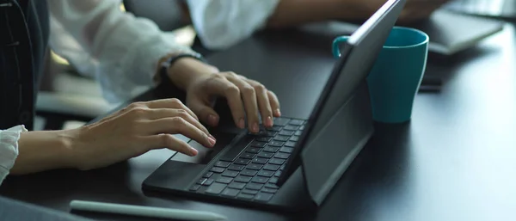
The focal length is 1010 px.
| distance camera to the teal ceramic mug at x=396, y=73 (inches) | 44 |
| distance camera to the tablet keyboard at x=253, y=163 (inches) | 40 |
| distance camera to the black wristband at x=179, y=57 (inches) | 52 |
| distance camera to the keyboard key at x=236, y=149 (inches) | 42 |
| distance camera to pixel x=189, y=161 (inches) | 41 |
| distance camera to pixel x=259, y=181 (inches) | 39 |
